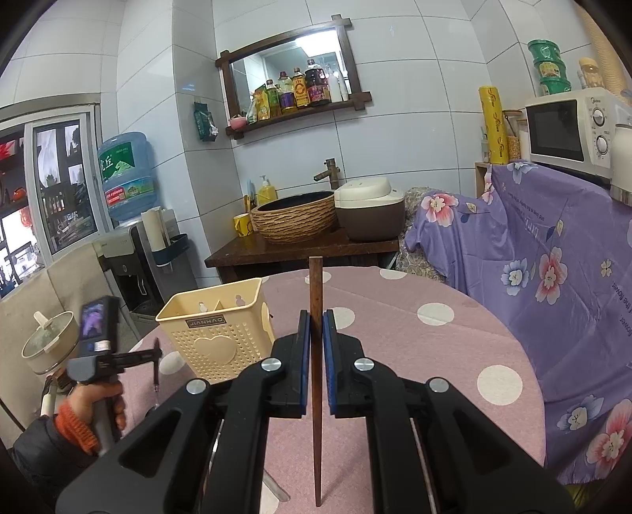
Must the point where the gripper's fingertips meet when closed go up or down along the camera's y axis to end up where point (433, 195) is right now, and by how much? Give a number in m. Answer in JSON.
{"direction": "up", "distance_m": 0.248}

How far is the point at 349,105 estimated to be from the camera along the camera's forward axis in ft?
3.252

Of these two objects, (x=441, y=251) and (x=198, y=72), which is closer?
(x=441, y=251)

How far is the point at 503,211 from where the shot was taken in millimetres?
707

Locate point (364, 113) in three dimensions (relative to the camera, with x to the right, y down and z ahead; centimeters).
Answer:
(24.1, -69.8, 102.9)

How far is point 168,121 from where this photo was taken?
830mm

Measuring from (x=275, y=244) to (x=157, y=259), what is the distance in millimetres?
511

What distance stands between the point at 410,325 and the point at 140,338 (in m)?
1.332

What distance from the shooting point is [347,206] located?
754 mm

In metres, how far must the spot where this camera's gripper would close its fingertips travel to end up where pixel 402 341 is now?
0.286

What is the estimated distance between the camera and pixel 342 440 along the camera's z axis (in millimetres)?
222

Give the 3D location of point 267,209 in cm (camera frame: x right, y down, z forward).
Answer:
(-22.3, -21.5, 110.0)

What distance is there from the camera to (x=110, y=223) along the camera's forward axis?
0.934 meters

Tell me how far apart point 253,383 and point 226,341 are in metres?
0.231

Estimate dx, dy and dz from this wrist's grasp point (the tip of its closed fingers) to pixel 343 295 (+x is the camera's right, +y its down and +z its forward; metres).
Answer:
(0.061, 0.052, 0.398)

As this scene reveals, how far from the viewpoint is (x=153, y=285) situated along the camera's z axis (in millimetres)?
869

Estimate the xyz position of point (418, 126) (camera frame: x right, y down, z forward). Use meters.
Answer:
(0.505, -0.634, 0.993)

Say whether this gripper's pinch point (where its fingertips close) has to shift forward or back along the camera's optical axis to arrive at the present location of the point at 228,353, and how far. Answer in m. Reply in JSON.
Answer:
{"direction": "forward", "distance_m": 0.149}

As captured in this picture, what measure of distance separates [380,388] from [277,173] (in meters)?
1.298

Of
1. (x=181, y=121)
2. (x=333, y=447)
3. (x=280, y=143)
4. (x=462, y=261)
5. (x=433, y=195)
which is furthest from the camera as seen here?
(x=280, y=143)

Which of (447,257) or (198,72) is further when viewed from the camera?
(198,72)

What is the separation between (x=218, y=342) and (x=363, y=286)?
36.4 cm

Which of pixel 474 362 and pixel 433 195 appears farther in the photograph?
pixel 433 195

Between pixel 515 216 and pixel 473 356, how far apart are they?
2.266 ft

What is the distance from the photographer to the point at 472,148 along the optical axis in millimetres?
960

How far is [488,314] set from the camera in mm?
348

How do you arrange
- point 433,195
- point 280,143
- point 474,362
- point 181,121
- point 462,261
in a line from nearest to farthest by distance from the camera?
point 474,362, point 462,261, point 433,195, point 181,121, point 280,143
